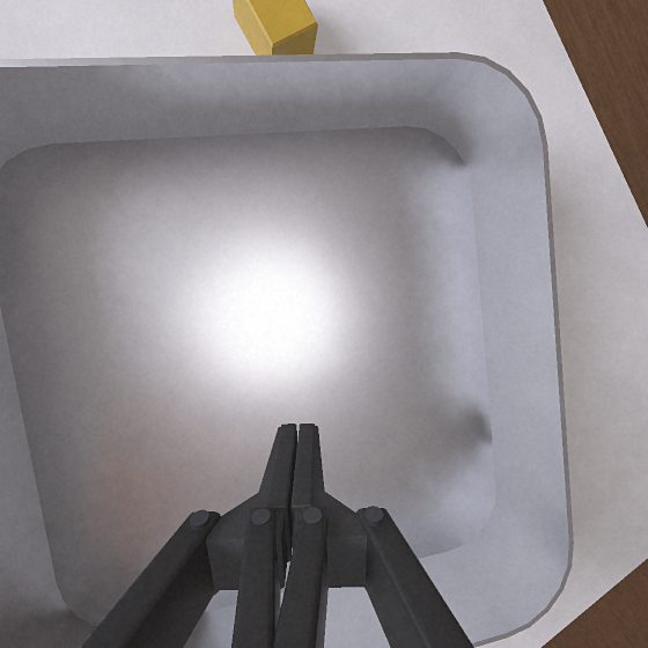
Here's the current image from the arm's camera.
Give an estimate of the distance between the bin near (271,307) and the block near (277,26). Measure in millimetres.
158 millimetres
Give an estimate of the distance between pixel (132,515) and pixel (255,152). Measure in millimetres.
249 millimetres
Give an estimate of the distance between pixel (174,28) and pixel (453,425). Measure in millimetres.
323 millimetres
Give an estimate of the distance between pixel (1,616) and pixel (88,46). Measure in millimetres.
319 millimetres
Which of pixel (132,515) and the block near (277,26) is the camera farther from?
pixel (132,515)
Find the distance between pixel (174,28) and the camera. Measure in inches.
8.1 inches
